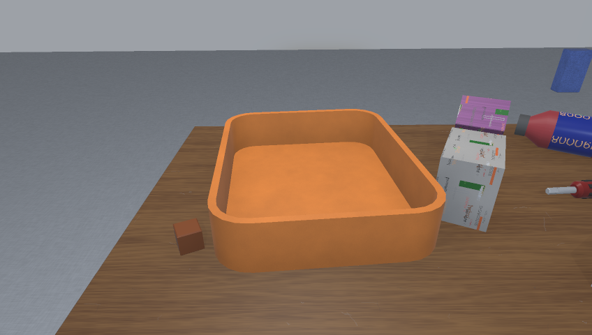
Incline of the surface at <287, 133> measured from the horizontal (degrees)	90 degrees
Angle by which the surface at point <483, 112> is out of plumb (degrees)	46 degrees
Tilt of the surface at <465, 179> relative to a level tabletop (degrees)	90 degrees
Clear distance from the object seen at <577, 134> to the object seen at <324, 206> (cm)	19.9 cm
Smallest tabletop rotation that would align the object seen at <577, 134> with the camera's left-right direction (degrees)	34 degrees
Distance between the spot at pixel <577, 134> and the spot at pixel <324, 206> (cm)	35.4 cm
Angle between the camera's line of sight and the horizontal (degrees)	28 degrees
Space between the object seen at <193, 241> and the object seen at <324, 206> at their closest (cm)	0.9 cm
